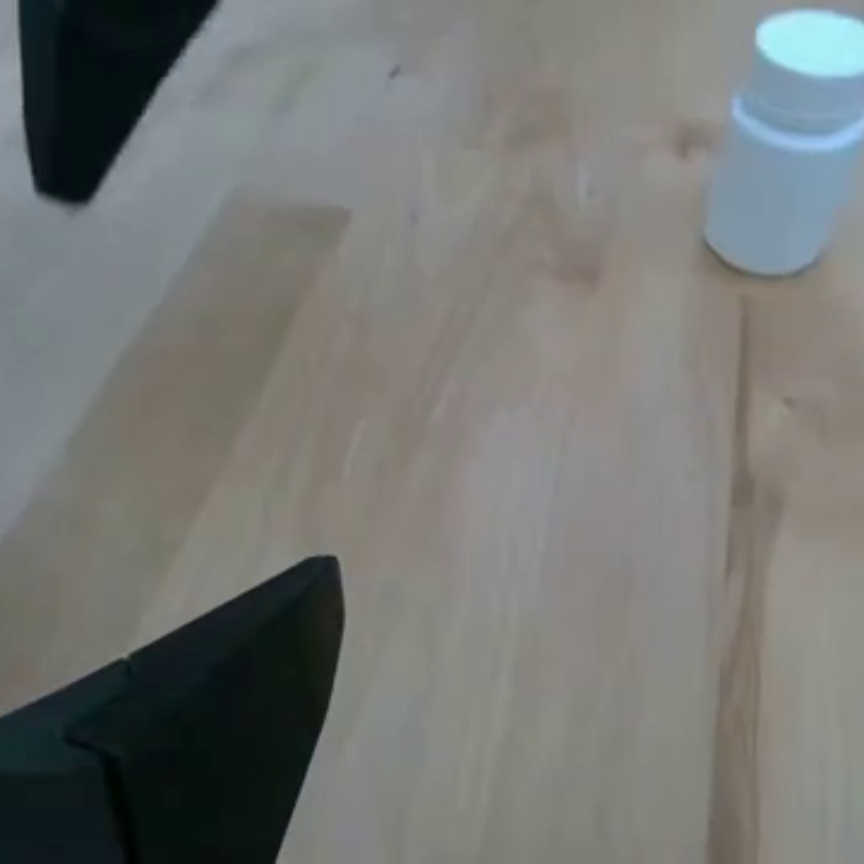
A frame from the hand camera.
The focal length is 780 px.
Input: Left or right of the gripper: the bottle at 800,123?
Output: right
Input: In gripper-forward terms, how far away is the bottle at 800,123 from the tips, in inches? A rough figure will do.
Output: approximately 5 inches
Input: how much do i slide the jaws over and up or down so they're lined up on the cap at 822,49
Use inches. A rough figure will do.
Output: right: 3 inches and up: 3 inches
Input: What's the forward offset of the cap at 822,49 from the fingertips along the tool axis, in inches? A rough figure will do.
Output: approximately 5 inches
